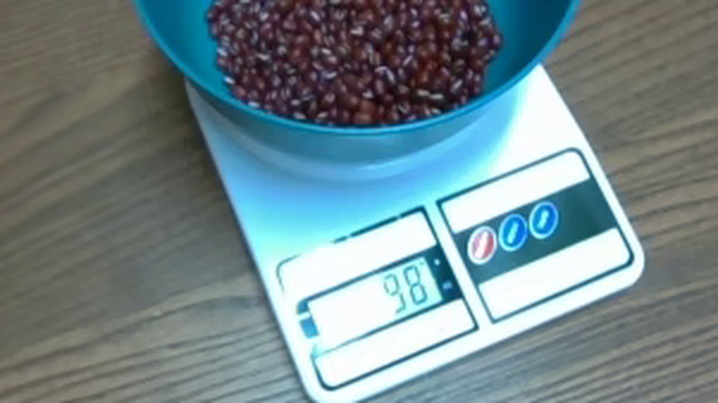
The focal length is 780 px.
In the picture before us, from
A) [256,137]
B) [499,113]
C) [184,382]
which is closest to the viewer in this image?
[256,137]

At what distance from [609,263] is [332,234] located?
0.116 metres

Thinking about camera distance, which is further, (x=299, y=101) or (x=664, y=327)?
(x=664, y=327)

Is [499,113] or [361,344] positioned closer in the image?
[361,344]

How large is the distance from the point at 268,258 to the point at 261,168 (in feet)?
0.131

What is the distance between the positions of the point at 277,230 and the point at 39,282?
11.0 centimetres

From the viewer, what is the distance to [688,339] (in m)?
0.336

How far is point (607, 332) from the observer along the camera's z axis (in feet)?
1.099

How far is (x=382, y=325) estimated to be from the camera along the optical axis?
31.6 cm

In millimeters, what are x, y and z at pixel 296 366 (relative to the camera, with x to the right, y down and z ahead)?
(-27, 69, 323)

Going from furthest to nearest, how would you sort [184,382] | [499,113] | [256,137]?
[499,113] > [184,382] > [256,137]

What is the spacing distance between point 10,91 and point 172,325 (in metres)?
0.145

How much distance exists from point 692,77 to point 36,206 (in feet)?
1.035

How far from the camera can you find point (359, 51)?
1.060 ft

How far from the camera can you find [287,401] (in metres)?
0.318

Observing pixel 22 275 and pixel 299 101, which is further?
pixel 22 275

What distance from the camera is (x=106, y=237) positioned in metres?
0.341

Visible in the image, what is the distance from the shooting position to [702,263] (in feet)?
1.143

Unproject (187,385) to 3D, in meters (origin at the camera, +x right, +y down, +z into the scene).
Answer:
(-0.072, 0.077, 0.319)

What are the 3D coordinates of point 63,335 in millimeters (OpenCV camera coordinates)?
(-127, 57, 324)

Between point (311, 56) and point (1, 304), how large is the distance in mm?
172

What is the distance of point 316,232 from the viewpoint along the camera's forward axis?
32.4cm

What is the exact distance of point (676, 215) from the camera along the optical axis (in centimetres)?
35.6
